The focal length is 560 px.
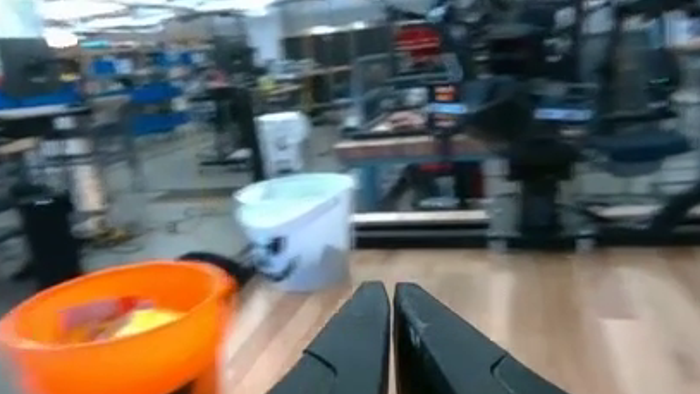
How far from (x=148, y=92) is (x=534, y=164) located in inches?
200.77

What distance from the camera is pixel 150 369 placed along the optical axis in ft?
1.110

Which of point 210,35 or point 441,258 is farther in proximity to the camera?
point 210,35

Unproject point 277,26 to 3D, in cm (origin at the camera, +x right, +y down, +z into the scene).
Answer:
(-66.6, -156.7, 518.2)

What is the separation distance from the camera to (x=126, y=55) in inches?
200.89

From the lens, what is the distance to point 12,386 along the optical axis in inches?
87.40

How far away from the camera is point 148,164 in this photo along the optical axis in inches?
219.88

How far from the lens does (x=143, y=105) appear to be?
5.247 m

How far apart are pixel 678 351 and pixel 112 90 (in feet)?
17.633

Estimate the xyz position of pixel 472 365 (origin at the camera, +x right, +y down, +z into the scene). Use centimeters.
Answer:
(1.6, 2.1, 7.0)

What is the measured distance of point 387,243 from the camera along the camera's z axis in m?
0.792

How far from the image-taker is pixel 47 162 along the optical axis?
4116mm

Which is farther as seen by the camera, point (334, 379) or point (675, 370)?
point (675, 370)

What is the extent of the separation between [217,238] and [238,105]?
176.8 centimetres

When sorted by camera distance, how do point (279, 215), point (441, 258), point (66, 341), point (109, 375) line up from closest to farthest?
point (109, 375)
point (66, 341)
point (279, 215)
point (441, 258)

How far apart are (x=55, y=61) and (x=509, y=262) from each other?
4.429 m

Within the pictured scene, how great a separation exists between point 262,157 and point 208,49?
3.940 ft

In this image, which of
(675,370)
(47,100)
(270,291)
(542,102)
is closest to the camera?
(675,370)

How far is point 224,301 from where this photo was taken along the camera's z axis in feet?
1.308

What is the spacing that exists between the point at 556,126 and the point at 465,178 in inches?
86.92

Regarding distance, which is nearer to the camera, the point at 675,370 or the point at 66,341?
the point at 66,341

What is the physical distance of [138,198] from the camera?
5.258m

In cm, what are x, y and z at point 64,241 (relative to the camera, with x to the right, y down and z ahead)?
(-166.0, 26.1, 319.9)
